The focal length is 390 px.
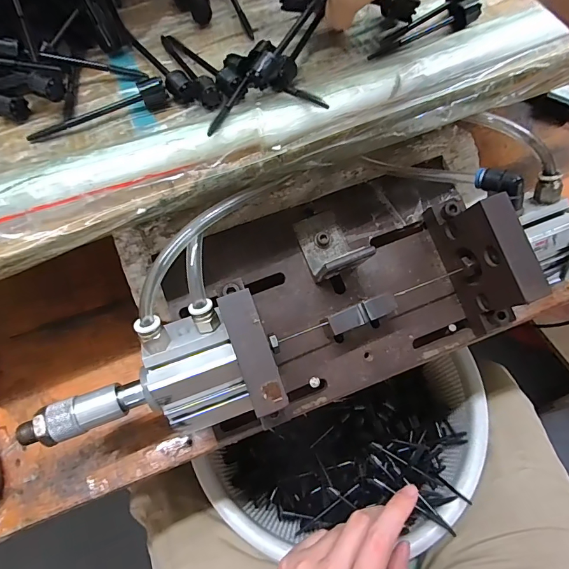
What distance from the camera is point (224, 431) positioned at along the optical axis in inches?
10.98

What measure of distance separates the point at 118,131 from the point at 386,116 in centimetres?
16.4

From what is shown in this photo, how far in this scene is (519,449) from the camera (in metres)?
0.438

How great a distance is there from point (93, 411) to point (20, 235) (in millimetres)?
109

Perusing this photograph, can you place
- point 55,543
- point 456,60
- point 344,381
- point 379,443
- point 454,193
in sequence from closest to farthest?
point 456,60 < point 344,381 < point 454,193 < point 379,443 < point 55,543

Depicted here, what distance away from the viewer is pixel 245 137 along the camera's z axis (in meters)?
0.223

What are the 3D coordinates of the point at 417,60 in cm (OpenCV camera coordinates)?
(8.2, -13.7, 24.2)

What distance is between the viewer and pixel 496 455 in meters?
0.435

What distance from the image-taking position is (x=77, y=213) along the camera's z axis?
0.711 feet

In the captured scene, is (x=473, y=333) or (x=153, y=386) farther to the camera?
(x=473, y=333)

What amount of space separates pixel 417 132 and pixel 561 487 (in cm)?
40.7

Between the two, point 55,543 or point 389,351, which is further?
point 55,543

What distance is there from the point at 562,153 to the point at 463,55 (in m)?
0.241

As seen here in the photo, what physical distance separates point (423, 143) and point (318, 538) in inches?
12.98

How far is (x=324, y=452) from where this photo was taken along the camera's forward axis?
460 mm

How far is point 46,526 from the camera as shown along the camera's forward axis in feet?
2.844

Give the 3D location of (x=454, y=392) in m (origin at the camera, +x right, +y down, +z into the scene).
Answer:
(0.223, 0.141, 0.509)

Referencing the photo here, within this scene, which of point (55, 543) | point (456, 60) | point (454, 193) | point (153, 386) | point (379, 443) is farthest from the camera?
point (55, 543)

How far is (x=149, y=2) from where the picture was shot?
0.302m

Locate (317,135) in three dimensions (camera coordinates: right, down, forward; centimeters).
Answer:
(2.0, -8.8, 23.4)

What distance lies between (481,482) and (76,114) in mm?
503

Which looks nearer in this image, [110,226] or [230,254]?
[110,226]

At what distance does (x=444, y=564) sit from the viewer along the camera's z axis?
389 millimetres
